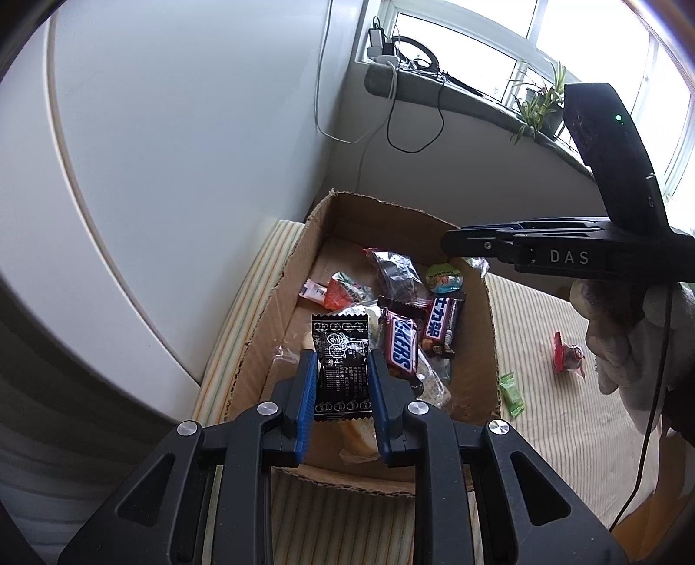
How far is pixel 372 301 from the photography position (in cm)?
23.4

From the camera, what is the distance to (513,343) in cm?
26.5

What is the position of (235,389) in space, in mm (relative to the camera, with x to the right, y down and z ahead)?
(-60, 56, 134)

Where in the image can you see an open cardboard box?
(256, 335)

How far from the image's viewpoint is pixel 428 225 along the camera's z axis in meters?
0.281

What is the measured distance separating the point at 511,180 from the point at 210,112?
711mm

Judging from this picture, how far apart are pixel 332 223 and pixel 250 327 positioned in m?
0.147

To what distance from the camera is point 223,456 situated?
0.206ft

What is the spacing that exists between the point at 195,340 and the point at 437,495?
7.54 inches

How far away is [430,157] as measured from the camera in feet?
1.883

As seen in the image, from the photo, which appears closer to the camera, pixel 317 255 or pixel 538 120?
pixel 317 255

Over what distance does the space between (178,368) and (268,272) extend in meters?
0.149

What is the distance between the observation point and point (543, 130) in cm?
46.5

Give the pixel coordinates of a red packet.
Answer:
(567, 354)

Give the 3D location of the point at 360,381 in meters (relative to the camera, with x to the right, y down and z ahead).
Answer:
(0.008, 0.041, 0.115)

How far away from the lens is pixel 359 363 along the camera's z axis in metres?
0.118

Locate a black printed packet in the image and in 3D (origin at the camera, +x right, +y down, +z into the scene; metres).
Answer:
(343, 370), at (0.001, 0.037, 0.118)

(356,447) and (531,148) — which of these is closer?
(356,447)

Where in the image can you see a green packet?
(511, 393)

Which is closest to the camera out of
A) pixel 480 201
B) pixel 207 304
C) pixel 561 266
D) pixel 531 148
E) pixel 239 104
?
pixel 561 266

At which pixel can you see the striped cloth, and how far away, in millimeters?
(543, 413), 212 millimeters

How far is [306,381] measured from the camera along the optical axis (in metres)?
0.096

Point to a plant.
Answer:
[539, 109]
